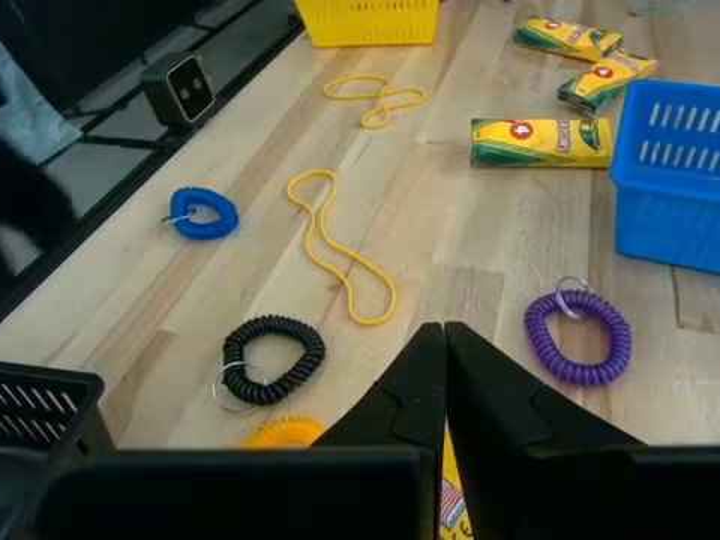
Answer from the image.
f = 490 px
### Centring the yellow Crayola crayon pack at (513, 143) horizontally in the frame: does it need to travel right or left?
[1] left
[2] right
1

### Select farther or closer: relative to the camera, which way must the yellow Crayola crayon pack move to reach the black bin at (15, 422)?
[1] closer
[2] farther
1

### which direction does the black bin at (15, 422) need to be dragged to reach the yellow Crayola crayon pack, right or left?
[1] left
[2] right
2

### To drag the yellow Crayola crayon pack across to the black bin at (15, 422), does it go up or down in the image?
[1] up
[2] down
2

